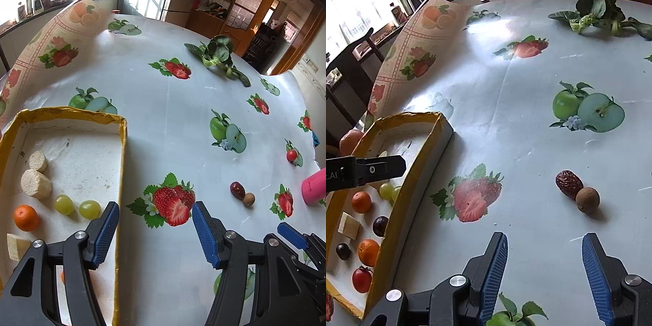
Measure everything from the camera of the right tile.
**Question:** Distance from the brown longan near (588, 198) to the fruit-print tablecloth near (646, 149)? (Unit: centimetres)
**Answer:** 9.2 cm

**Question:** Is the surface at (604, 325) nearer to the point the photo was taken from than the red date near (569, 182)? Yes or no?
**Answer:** yes

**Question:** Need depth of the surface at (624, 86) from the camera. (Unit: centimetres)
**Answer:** 24.0 cm

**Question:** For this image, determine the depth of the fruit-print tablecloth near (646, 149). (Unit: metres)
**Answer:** 0.188 m

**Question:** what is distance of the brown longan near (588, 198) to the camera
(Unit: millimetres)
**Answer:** 171 mm

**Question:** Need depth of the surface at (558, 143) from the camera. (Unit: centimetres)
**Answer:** 24.2 cm

